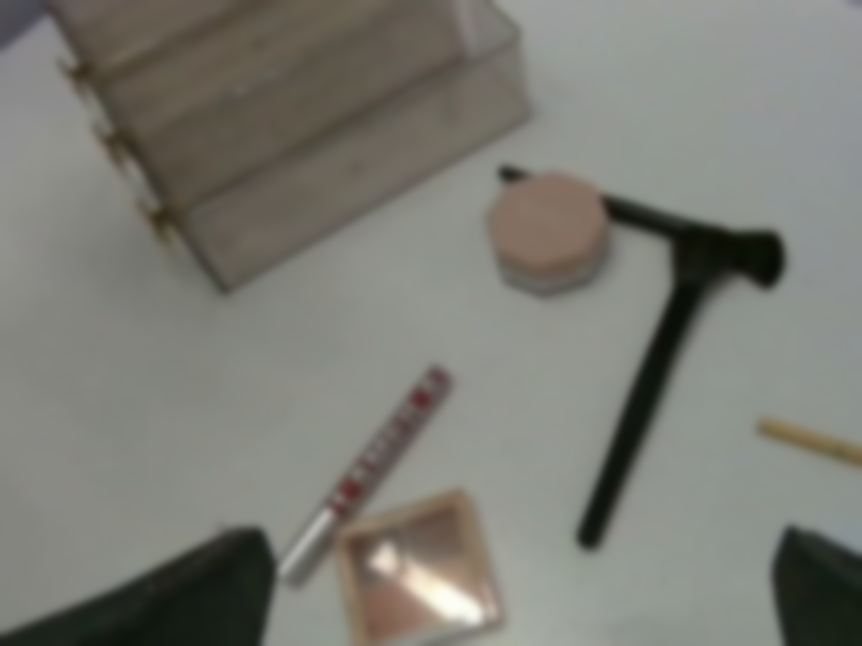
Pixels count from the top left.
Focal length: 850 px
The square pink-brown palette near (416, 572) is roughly 7 cm across.
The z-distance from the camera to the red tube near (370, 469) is 42 cm.
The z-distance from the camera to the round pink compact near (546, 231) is 45 cm.
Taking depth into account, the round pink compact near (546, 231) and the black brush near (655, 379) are 10 cm apart.
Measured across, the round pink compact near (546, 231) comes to 6 cm.
